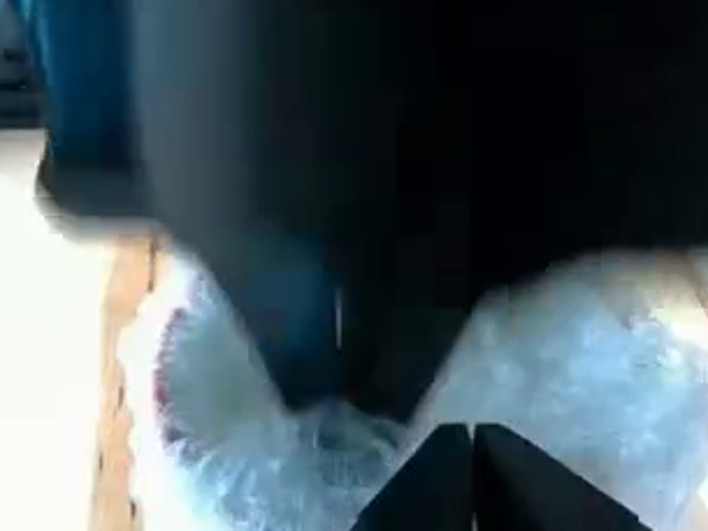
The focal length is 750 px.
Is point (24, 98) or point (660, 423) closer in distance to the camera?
point (660, 423)

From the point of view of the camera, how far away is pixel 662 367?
131 millimetres

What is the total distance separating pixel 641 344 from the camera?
0.436ft

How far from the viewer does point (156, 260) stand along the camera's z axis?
0.29 metres

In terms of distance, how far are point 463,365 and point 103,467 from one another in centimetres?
14.1

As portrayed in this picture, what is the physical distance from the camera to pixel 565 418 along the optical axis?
0.13 metres

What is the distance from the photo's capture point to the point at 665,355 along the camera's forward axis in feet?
0.43

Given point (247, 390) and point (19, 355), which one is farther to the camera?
point (19, 355)

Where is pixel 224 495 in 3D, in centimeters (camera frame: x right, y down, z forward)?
(-2.2, 4.0, 12.8)

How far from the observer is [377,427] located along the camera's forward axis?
0.13 meters

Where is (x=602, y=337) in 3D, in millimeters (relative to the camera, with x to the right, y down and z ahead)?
(45, 13, 133)

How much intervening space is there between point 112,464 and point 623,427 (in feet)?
0.52

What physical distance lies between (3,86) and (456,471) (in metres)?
0.35

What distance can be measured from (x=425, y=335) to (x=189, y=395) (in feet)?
0.16

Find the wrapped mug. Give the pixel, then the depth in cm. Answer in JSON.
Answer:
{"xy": [349, 469], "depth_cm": 12.3}

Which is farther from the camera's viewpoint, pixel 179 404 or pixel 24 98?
pixel 24 98

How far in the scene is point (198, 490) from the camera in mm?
130

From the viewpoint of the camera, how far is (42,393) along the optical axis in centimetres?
24.7
